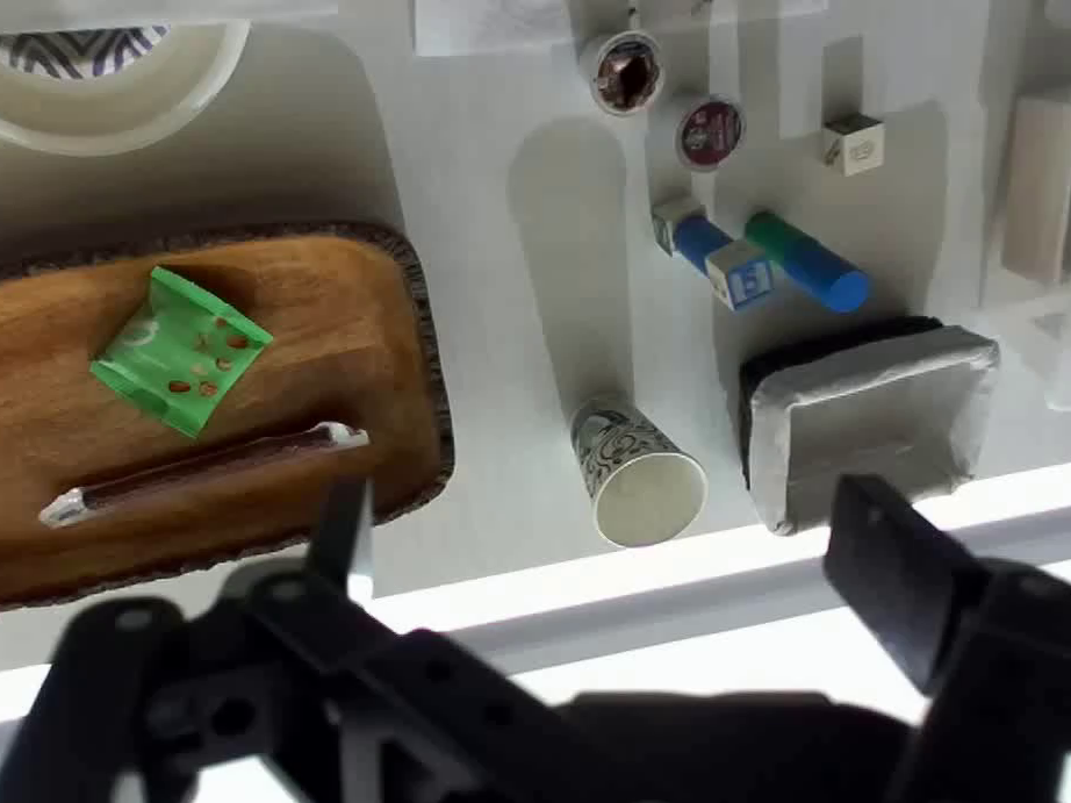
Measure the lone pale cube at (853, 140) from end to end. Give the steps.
True size ≈ 4.2 cm
Edges: (853, 114), (853, 174)
Size in pixels = 174 − 114 = 60 px
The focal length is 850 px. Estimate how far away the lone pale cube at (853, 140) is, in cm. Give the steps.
Distance from the camera = focal length × true size ÷ size in pixels = 850 × 4.2 ÷ 60 = 59.5 cm
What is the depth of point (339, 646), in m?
0.101
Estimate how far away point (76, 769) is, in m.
0.083
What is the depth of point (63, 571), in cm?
67.9
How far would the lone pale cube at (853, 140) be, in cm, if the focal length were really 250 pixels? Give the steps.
Distance from the camera = focal length × true size ÷ size in pixels = 250 × 4.2 ÷ 60 = 17.5 cm
